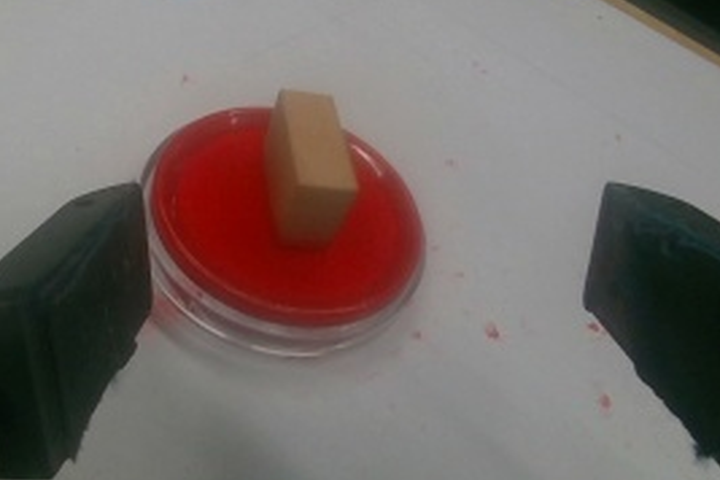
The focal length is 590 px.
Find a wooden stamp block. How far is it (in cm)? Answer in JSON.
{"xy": [311, 163], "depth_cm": 13.7}
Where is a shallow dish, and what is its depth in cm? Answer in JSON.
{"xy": [284, 241], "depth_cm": 14.7}
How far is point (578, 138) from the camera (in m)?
0.26
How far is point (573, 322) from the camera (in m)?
0.18
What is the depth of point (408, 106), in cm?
23.6
